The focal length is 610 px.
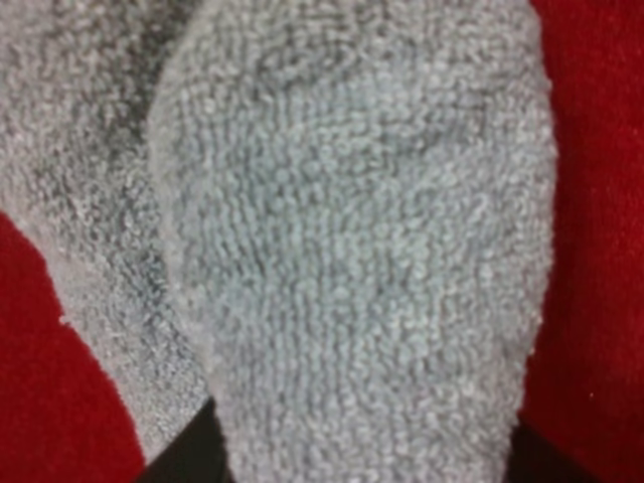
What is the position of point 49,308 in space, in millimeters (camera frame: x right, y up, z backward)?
(-77, -19, -175)

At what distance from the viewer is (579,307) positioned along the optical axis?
0.592 feet

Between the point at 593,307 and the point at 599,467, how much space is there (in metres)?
0.05

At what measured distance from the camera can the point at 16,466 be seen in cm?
18.2

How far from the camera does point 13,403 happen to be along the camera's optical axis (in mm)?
179

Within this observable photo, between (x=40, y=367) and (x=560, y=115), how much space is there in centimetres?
16.3

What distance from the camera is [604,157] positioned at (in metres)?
0.17

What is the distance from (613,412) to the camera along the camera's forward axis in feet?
0.61

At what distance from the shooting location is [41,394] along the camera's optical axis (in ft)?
0.58

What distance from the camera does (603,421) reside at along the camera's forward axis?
0.612 ft

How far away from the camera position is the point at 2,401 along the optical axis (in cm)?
17.8

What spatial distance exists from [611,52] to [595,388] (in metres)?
0.10

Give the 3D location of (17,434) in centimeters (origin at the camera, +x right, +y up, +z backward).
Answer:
(-8.9, -5.6, -18.0)

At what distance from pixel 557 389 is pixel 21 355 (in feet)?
0.51

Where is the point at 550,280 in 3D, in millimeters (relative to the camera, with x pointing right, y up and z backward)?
(66, -11, -179)

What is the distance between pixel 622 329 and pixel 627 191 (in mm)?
41

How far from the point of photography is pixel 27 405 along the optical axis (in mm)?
179
